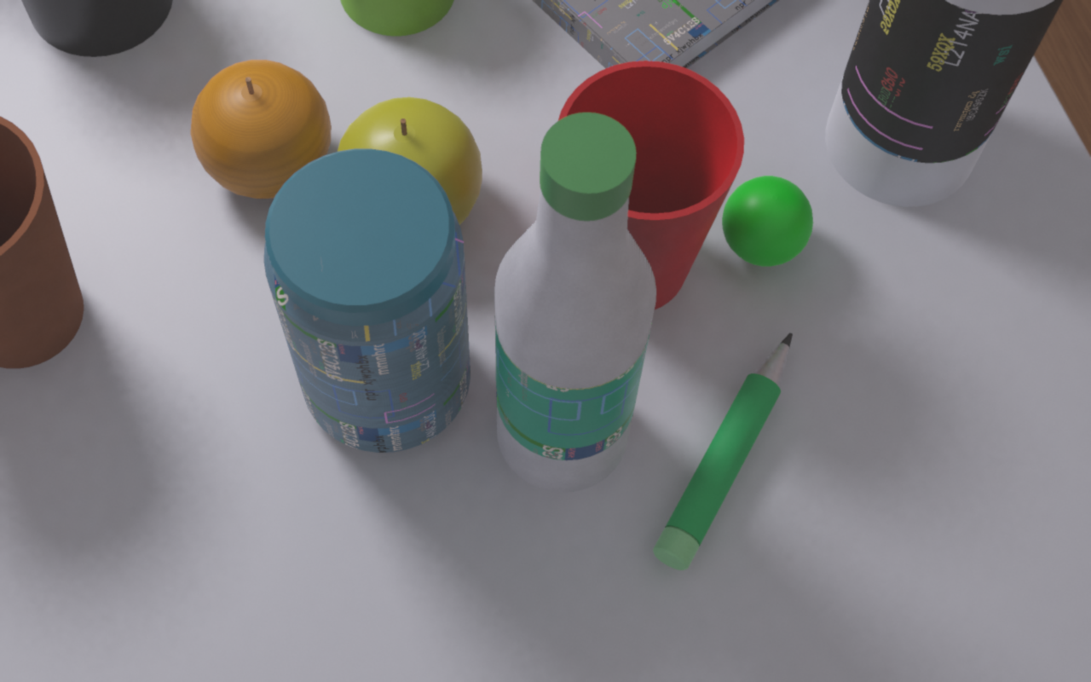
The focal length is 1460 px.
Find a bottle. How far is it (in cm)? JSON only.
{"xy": [573, 313], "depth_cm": 51.2}
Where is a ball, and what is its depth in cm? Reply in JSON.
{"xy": [767, 221], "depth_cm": 67.1}
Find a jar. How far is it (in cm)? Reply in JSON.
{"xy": [372, 297], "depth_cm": 53.6}
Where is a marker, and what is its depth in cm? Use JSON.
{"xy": [722, 461], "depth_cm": 64.4}
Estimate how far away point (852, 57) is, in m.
0.68
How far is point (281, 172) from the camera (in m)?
0.68
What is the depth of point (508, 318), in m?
0.53
